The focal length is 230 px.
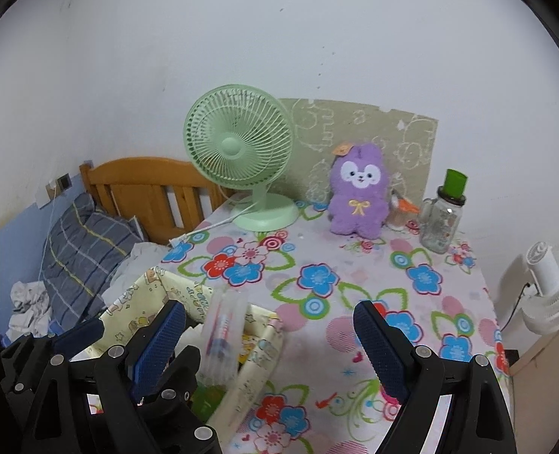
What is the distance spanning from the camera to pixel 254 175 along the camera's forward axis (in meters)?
0.433

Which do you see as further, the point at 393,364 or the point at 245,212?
the point at 245,212

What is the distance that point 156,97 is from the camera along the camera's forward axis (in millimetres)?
617

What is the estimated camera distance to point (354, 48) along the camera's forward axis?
1.331ft

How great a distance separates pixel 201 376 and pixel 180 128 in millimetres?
716

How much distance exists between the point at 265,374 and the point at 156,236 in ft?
2.981

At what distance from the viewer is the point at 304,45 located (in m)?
0.436

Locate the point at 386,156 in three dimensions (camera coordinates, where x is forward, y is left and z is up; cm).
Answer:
(52.5, -27.0, 18.1)

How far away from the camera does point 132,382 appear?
5.5 centimetres

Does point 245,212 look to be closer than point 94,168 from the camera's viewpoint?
Yes

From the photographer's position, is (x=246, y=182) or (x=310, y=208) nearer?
(x=246, y=182)

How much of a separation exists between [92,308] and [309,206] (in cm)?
85.3

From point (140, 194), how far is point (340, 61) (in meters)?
0.865

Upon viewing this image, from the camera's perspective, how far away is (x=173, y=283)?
281 millimetres

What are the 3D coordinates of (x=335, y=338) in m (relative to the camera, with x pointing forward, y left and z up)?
(0.301, -0.082, -0.159)

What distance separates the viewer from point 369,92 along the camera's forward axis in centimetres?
45.6

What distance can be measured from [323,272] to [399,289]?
0.149m

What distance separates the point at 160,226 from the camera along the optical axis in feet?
2.960

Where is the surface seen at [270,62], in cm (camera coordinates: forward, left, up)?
(48.5, 1.8, 42.2)

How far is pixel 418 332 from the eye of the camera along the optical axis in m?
0.291

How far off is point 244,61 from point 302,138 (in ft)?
0.883

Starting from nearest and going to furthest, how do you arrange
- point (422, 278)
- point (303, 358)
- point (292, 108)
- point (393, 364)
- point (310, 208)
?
point (393, 364), point (303, 358), point (422, 278), point (292, 108), point (310, 208)

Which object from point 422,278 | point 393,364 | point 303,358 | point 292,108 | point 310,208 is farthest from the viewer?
point 310,208
